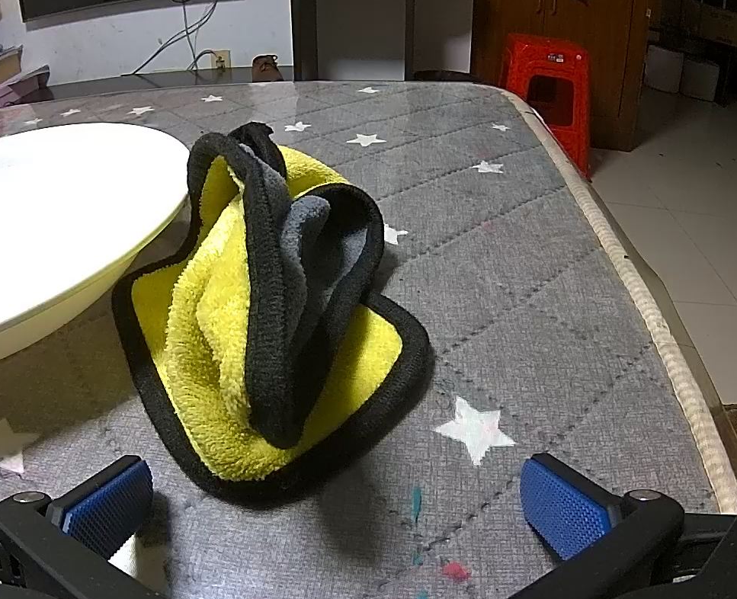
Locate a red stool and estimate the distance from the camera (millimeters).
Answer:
(548,97), 1897 millimeters

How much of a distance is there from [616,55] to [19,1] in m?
2.596

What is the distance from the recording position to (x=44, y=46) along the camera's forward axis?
2101 millimetres

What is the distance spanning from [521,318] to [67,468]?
6.72 inches

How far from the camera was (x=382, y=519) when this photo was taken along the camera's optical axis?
0.143 meters

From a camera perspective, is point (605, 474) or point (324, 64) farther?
point (324, 64)

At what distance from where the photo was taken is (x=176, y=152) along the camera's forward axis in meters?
0.252

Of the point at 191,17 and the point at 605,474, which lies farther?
the point at 191,17

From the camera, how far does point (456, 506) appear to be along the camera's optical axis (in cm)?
14.7

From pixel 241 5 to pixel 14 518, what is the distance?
2.351m

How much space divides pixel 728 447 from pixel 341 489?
0.127m

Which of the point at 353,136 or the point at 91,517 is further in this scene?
the point at 353,136

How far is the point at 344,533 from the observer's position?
0.139m

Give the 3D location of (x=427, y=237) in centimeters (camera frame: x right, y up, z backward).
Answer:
(2.8, 2.9, -26.8)

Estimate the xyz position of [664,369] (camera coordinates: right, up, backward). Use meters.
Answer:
(0.111, -0.025, -0.190)

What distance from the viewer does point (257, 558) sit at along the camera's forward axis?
13.2 cm

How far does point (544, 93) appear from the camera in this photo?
6.198 feet

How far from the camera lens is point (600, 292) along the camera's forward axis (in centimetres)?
23.3
